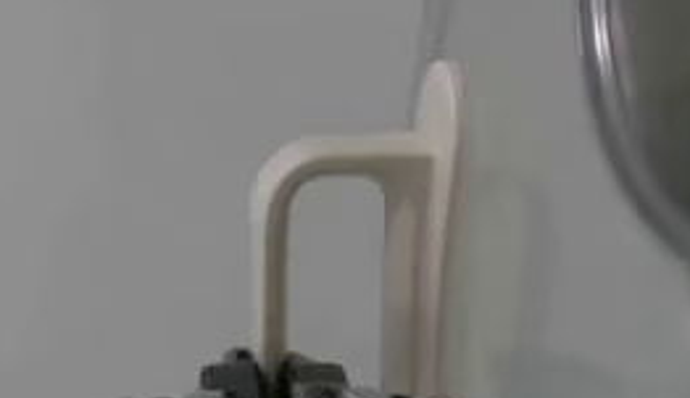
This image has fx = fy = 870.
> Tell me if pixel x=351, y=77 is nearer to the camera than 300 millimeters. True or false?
false
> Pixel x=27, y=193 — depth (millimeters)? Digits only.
533
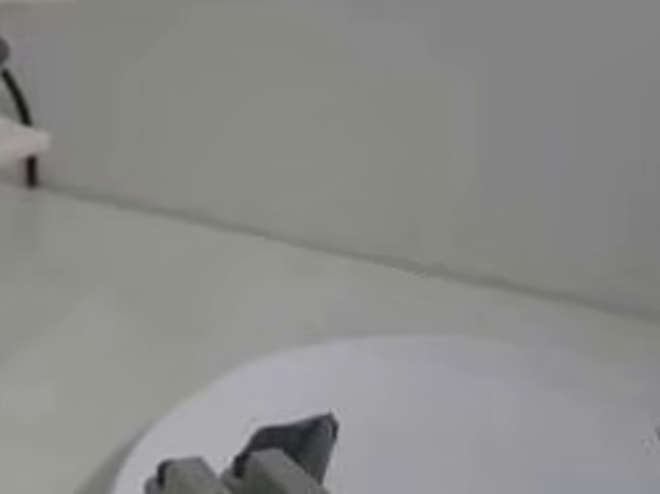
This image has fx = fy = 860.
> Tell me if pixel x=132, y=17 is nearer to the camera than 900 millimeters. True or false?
true
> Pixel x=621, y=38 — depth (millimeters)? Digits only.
546
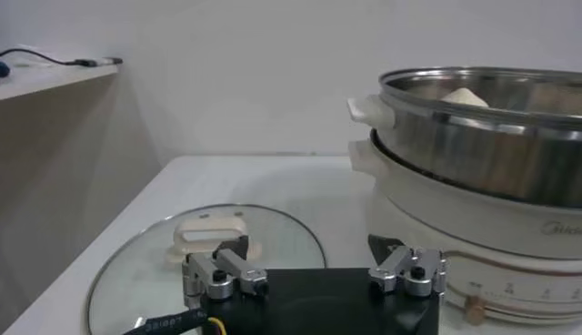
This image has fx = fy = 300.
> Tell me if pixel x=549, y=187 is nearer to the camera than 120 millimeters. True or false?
false
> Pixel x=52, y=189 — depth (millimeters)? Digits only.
739
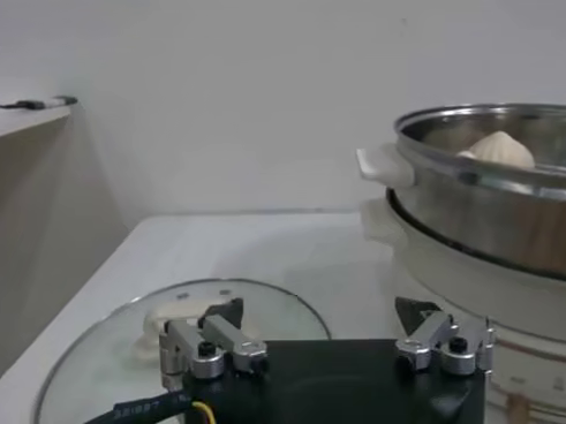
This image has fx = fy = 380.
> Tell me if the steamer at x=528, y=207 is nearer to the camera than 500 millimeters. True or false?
true
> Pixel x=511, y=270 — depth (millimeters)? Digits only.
258
